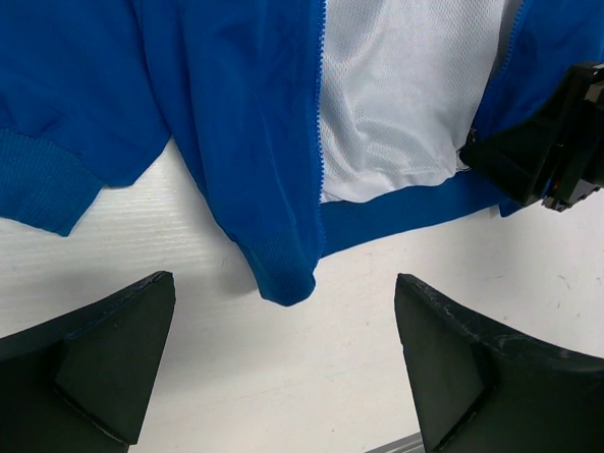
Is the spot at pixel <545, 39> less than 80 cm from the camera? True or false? True.
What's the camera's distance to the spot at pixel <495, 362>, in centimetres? Roughly 7.3 cm.
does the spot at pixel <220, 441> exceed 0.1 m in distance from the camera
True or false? True.
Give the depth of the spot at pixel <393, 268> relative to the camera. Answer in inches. 13.7 in from the camera.
